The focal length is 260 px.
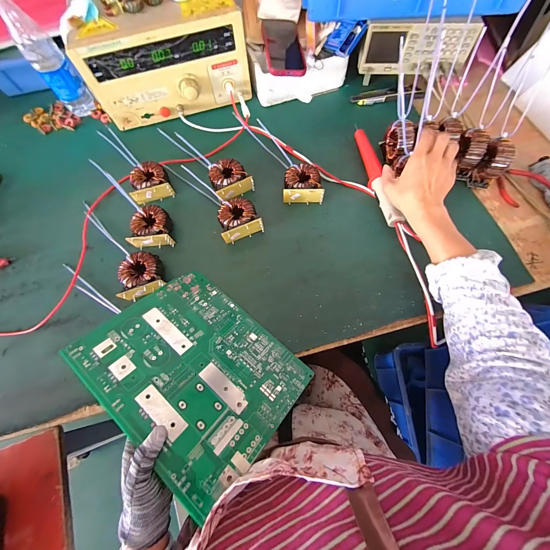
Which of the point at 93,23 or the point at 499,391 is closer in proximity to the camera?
the point at 499,391

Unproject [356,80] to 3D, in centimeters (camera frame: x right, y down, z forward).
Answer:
(19.5, -46.6, 61.4)

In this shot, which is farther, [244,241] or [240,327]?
[244,241]

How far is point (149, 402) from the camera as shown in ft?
1.084

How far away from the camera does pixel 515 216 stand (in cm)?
48.3

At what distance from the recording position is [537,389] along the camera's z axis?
236 mm

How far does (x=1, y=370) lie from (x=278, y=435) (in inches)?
18.63

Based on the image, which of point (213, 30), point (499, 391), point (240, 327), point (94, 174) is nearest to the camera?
point (499, 391)

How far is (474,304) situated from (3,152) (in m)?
0.970

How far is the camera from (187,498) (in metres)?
0.284

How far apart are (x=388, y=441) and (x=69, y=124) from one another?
96.4 cm

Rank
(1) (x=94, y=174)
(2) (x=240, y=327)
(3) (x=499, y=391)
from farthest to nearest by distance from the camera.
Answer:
1. (1) (x=94, y=174)
2. (2) (x=240, y=327)
3. (3) (x=499, y=391)

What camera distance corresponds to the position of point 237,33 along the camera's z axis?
1.597 feet

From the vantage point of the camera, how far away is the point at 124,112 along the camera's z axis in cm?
56.0

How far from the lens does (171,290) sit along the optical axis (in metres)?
0.439

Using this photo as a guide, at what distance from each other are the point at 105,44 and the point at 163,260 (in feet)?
1.278

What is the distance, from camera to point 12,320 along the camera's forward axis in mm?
463

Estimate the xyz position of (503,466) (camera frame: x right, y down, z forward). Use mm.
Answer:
(183, 153, 205)

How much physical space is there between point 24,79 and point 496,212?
111.1cm

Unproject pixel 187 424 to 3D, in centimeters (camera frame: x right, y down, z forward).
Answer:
(-11.2, 19.0, 32.6)

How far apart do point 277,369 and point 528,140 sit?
0.699 meters

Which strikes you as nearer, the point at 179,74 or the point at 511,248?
the point at 511,248

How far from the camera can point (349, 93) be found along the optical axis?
60.8 centimetres
